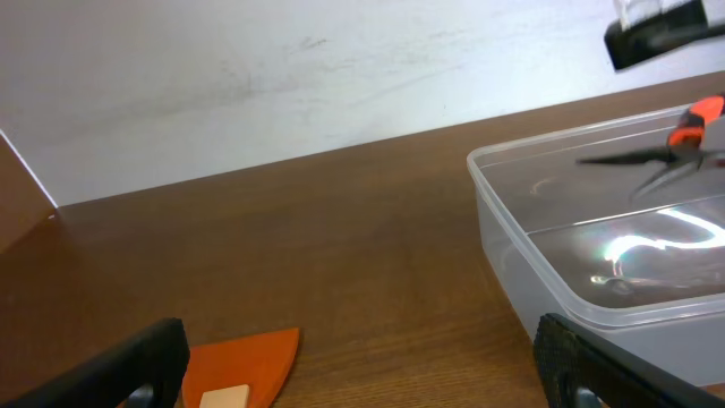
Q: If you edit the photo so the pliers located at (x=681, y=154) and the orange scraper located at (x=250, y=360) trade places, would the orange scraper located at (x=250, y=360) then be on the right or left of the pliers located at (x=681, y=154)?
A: Right.
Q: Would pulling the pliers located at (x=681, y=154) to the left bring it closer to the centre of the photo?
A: Yes.
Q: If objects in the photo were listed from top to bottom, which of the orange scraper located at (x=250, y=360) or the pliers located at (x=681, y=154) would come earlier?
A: The pliers.
